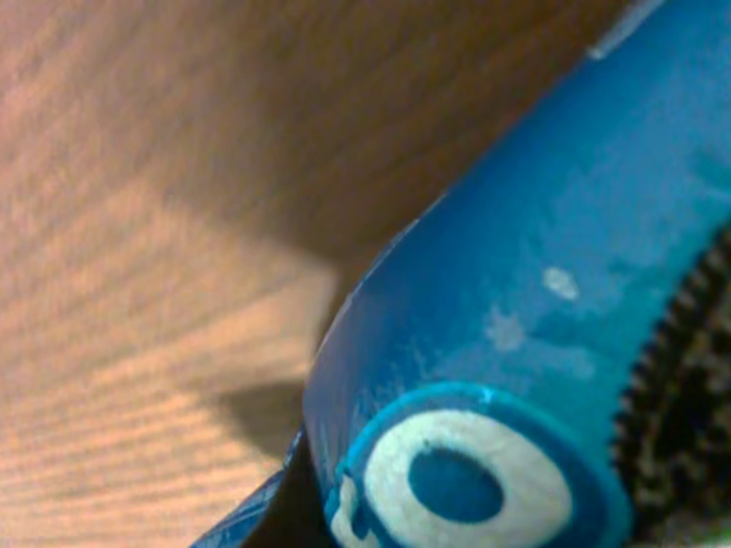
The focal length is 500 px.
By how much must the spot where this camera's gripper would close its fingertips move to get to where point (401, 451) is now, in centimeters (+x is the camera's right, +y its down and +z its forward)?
(0.3, -1.1, -2.9)

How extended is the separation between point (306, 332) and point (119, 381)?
5.5 centimetres

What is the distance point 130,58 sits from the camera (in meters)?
0.078

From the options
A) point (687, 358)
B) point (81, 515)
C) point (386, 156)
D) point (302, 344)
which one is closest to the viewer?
point (687, 358)

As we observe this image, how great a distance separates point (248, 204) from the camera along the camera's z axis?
8.5cm

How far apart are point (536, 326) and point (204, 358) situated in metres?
0.076

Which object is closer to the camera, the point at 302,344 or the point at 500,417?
the point at 500,417

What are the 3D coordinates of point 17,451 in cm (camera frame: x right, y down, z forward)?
(-10.5, 5.3, 14.9)

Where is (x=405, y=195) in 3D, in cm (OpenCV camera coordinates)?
(0.6, -1.2, 7.7)

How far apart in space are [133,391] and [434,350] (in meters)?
0.089

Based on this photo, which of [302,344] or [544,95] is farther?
[302,344]

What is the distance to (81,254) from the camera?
10.2 centimetres

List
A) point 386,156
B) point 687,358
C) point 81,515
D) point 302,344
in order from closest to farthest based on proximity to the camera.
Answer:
point 687,358 → point 386,156 → point 302,344 → point 81,515

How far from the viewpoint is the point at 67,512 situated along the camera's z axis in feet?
0.524

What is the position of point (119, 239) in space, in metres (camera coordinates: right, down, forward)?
(-0.048, -0.007, 0.097)

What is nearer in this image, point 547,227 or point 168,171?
point 547,227

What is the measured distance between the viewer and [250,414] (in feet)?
0.367

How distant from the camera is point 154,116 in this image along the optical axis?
0.270 feet

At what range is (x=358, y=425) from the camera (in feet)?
0.233

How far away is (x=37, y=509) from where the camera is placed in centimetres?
16.4

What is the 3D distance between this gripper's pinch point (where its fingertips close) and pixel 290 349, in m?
0.026

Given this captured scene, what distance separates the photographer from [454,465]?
6.2 centimetres

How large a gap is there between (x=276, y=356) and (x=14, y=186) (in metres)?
0.062

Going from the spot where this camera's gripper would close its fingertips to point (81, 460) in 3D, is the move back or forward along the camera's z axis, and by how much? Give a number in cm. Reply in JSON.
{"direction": "forward", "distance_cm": 4.7}

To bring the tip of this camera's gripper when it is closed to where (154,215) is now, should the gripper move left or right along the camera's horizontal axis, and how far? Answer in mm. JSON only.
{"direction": "left", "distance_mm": 40}

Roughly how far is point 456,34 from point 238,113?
35 mm

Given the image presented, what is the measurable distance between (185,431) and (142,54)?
86 mm
